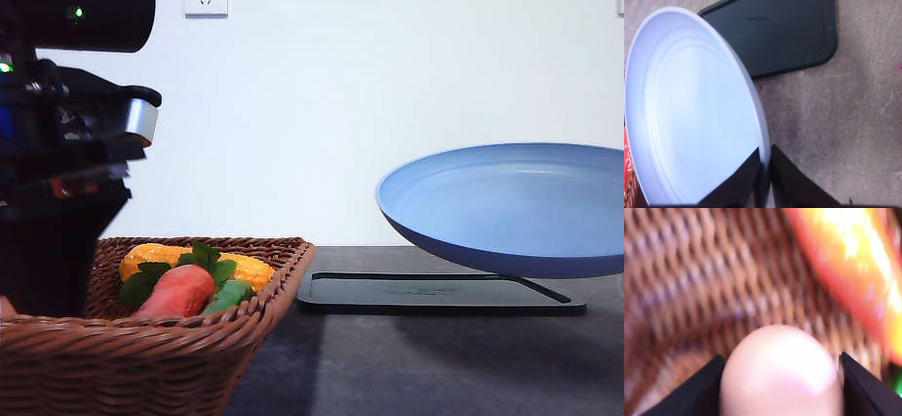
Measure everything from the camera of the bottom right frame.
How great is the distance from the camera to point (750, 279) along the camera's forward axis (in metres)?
0.133

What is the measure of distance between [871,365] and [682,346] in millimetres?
84

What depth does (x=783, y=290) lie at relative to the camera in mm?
135

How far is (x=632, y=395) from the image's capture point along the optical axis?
13.0 cm

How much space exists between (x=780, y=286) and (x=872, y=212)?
0.157ft

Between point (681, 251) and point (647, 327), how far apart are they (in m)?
0.035

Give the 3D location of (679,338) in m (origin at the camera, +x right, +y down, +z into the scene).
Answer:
(-0.035, 0.011, 0.139)

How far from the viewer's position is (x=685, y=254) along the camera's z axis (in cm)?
12.8

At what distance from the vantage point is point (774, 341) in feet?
0.328

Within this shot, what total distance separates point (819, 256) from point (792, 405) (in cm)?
5.1

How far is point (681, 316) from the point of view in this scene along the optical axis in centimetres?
13.6

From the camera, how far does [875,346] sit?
142mm

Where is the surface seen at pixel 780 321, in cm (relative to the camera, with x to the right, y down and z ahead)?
(0.7, 0.4, 13.9)

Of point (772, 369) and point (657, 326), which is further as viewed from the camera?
point (657, 326)

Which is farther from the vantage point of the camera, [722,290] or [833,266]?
[722,290]

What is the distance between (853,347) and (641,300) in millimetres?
92

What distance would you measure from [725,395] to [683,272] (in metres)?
0.055

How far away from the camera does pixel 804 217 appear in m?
0.105

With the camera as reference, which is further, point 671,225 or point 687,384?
point 671,225

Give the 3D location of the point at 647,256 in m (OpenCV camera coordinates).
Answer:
(-0.045, -0.022, 0.128)

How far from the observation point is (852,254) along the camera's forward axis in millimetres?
108
